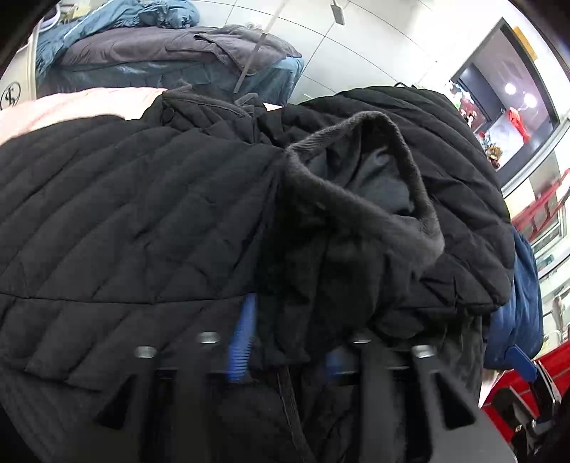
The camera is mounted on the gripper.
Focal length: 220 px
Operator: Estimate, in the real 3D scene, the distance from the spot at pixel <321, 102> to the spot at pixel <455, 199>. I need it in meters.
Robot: 0.130 meters
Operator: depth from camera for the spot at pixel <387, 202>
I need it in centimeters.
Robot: 9.7 centimeters
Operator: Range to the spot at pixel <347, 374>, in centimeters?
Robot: 6.1 centimeters
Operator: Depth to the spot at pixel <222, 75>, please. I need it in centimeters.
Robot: 53.7 centimeters
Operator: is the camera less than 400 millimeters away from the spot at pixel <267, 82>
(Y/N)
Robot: N
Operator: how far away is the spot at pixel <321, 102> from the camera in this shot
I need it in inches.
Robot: 6.2 inches
